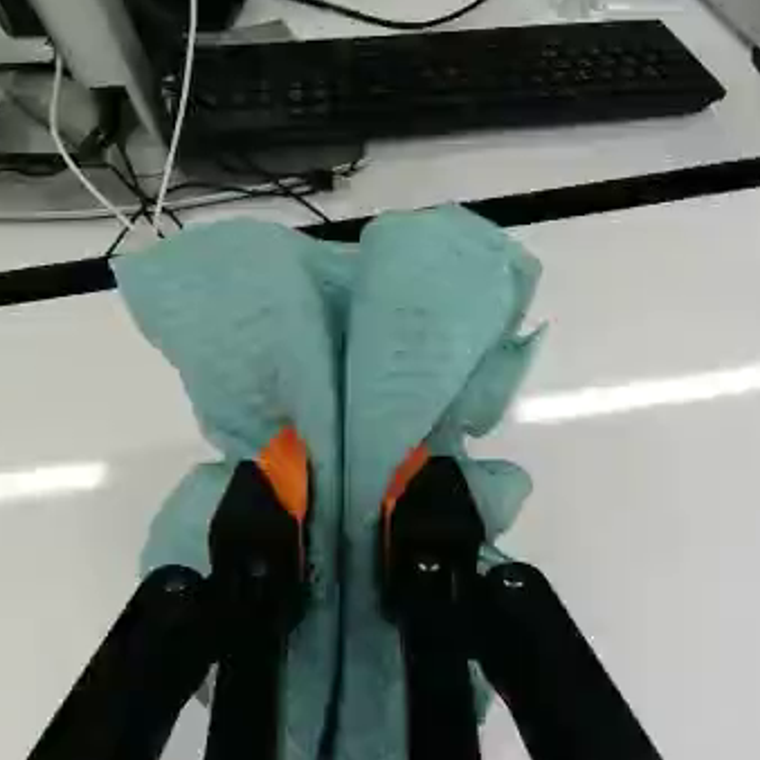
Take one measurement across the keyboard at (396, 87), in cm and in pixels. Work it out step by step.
Real size ≈ 41.5 cm
Edge pixels: (191, 100), (708, 69)
Size in pixels = √((708 − 191)² + (100 − 69)²) = 518 px
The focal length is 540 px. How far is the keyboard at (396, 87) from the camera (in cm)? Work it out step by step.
Distance from the camera = focal length × real size / size in pixels = 540 × 41.5 / 518 = 43.3 cm
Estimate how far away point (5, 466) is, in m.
0.321
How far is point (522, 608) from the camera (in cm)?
11.6
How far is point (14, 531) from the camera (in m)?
0.302
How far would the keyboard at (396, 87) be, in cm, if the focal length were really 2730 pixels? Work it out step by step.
Distance from the camera = focal length × real size / size in pixels = 2730 × 41.5 / 518 = 218.7 cm
